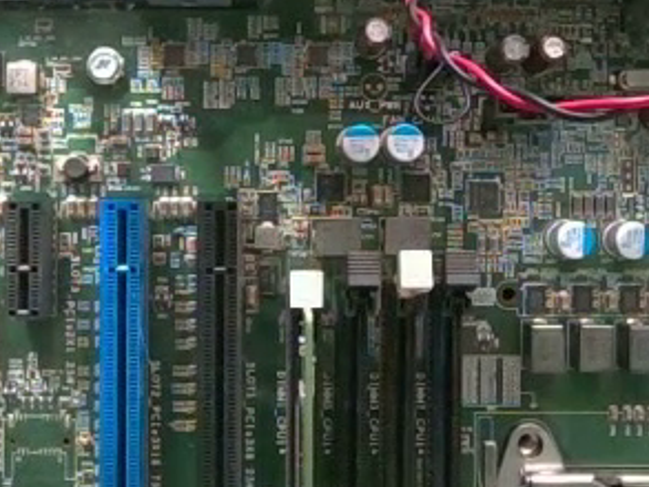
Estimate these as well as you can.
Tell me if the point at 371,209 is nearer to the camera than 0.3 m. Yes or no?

Yes.

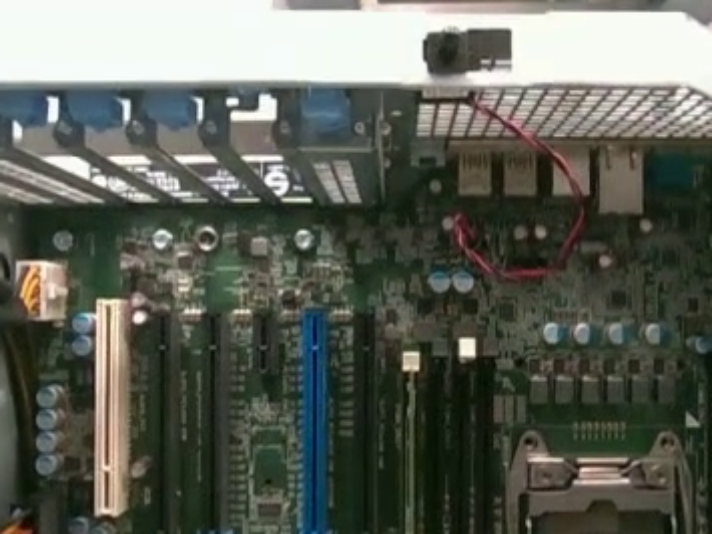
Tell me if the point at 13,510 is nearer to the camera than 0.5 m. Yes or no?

Yes.

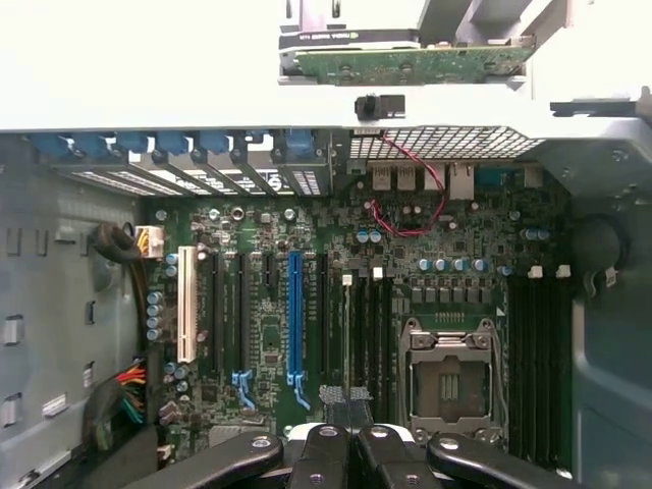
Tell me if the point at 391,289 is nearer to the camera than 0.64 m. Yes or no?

Yes.

